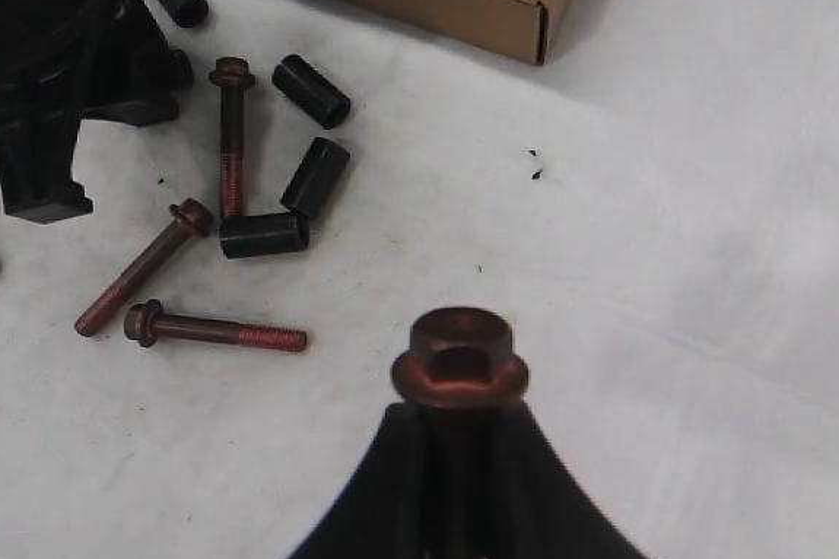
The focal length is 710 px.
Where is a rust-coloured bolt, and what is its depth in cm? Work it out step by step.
Position in the image: (191, 222)
Edges: (76, 321), (203, 207)
Span in pixels = √((203 − 76)² + (321 − 207)²) = 171 px
True span ≈ 7.0 cm
Depth = focal length × true span / span in pixels = 710 × 7.0 / 171 = 29.1 cm
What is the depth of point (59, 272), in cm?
31.0
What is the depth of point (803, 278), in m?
0.300
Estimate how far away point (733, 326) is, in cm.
29.7
